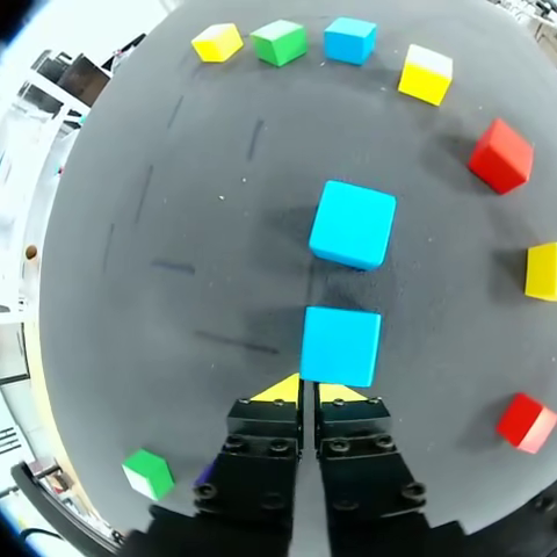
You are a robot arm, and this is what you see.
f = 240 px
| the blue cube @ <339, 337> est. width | 2.9 centimeters |
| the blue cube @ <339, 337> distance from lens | 9.3 centimeters |
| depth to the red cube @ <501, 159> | 8.7 centimeters |
